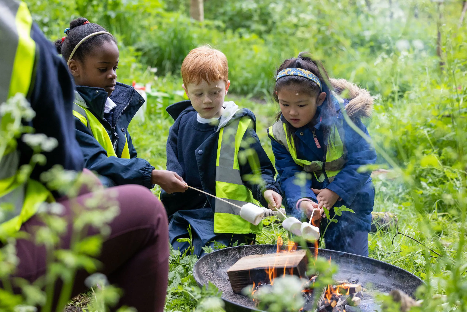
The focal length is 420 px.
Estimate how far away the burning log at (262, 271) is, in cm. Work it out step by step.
Opposite edges: (228, 278), (307, 257)
Physical span ≈ 36.9 cm
Apparent span = √((307 − 228)² + (278 − 257)²) = 82 px
Distance = focal length × physical span ÷ apparent span = 420 × 36.9 ÷ 82 = 189.0 cm
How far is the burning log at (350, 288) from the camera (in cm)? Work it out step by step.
Opposite edges: (336, 287), (361, 288)
Physical span ≈ 11.6 cm
Apparent span = √((361 − 336)² + (288 − 287)²) = 25 px
Distance = focal length × physical span ÷ apparent span = 420 × 11.6 ÷ 25 = 194.9 cm
